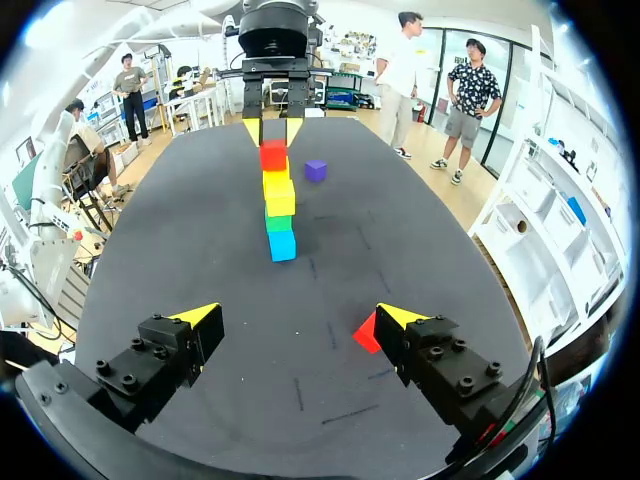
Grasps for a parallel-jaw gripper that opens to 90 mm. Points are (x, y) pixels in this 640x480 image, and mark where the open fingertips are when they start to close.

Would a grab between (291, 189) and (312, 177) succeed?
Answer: No

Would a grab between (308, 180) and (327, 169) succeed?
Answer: Yes

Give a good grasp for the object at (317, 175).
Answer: [[300, 173], [330, 174]]

